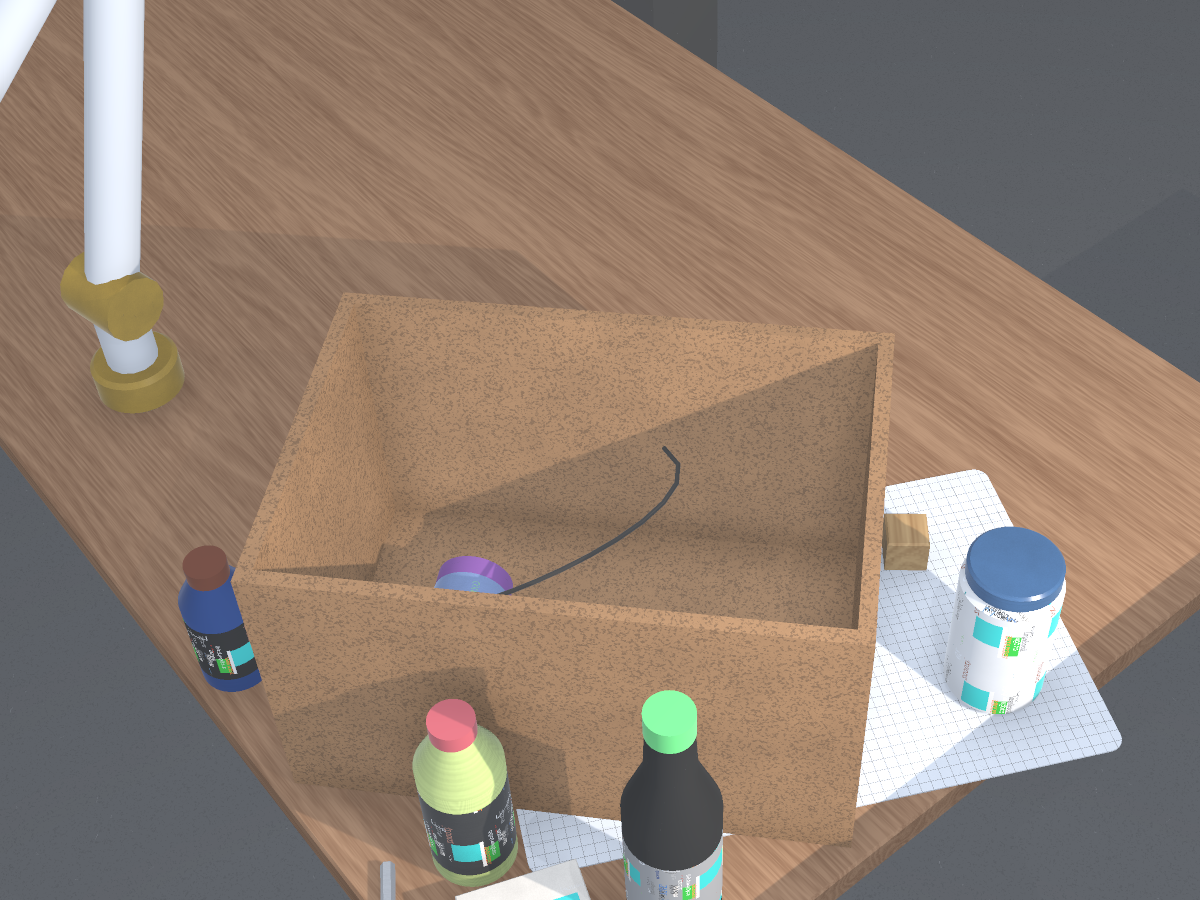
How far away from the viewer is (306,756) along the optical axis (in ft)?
3.774

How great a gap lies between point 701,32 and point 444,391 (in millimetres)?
1180

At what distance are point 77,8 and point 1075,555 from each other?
123.3cm

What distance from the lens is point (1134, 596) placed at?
1.258 m

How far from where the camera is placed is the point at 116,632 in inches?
81.03

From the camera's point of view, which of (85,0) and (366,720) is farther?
(85,0)

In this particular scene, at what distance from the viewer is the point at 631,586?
4.198 ft

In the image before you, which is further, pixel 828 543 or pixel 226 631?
pixel 828 543

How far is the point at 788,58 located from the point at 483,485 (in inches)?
67.06

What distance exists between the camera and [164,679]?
2.007 meters

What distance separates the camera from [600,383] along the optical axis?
120.3 cm

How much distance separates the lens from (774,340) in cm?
114.7

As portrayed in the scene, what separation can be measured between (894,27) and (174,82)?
1.477 metres

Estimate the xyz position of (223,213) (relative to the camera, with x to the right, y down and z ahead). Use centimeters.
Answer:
(-35.5, -22.3, 161.5)

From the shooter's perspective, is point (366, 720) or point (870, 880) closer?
point (366, 720)

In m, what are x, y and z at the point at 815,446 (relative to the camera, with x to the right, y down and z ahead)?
(0.153, -0.002, 1.215)

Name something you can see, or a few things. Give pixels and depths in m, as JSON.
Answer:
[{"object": "jar", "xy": [1004, 619], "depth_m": 1.110}]

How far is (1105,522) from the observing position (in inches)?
51.48
